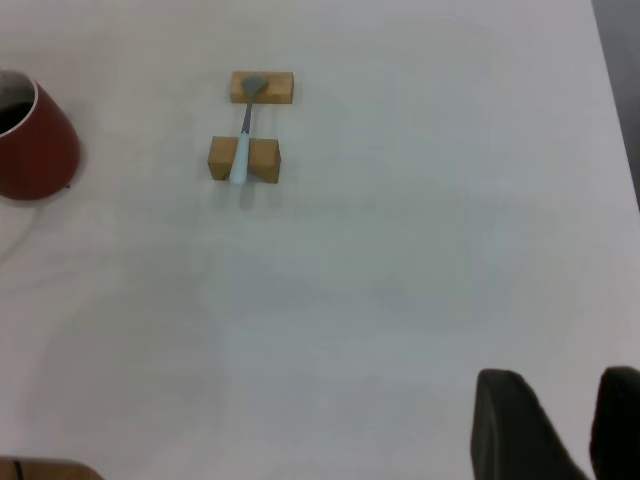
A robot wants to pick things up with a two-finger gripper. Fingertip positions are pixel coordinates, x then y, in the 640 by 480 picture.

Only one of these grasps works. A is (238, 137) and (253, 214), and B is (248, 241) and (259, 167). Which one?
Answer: A

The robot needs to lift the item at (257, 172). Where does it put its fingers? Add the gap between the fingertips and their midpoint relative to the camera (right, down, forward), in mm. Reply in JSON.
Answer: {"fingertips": [[202, 184], [293, 165]], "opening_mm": 86, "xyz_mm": [-62, -65, 564]}

